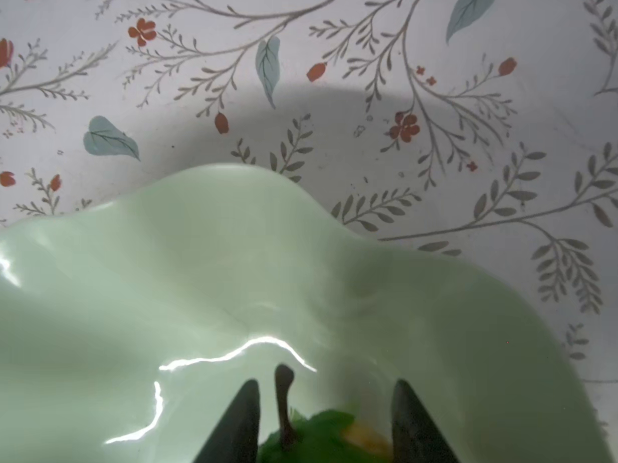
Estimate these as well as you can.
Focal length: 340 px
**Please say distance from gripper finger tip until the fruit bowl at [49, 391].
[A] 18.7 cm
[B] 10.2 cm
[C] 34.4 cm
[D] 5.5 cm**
B

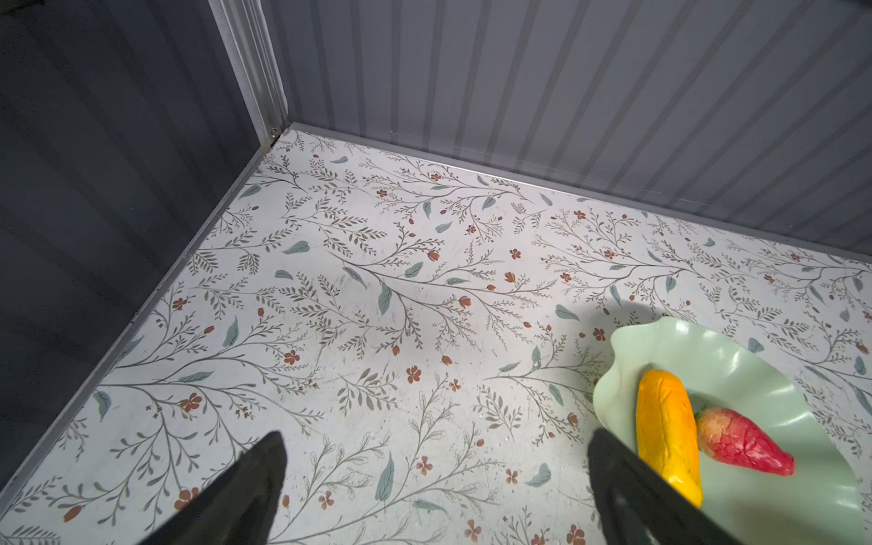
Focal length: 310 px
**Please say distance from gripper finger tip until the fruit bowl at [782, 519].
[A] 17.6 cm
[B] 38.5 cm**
B

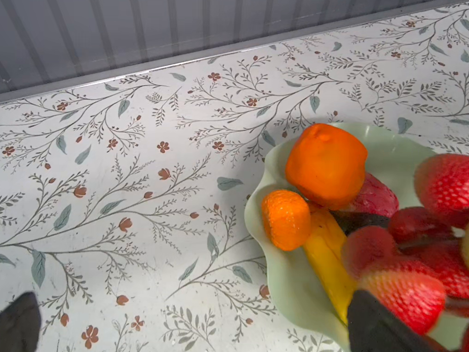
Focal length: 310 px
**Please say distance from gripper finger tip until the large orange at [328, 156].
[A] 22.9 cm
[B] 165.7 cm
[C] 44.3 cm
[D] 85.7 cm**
A

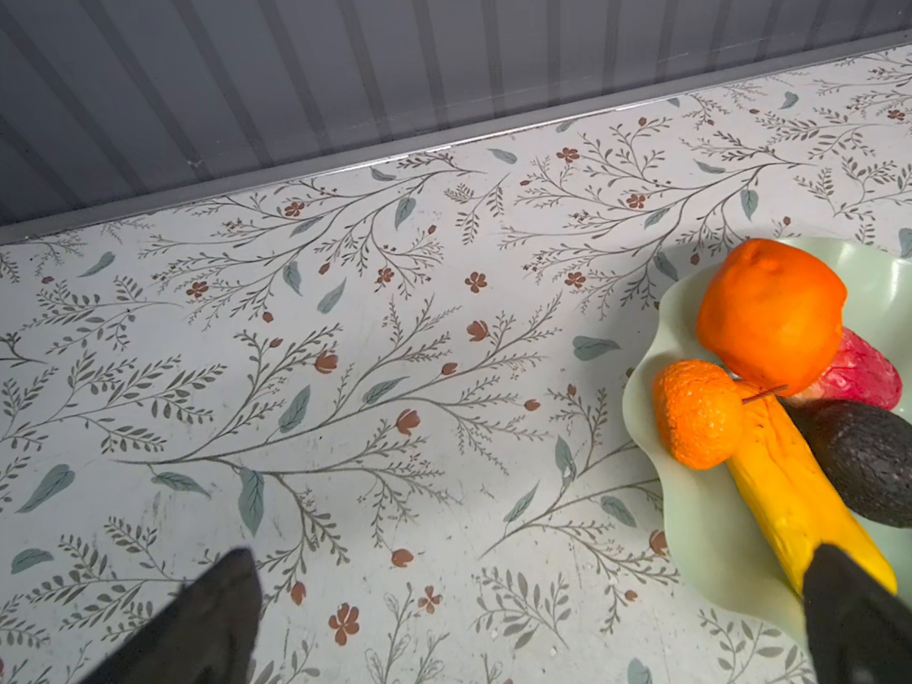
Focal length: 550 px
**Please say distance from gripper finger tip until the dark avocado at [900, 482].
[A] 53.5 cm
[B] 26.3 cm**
B

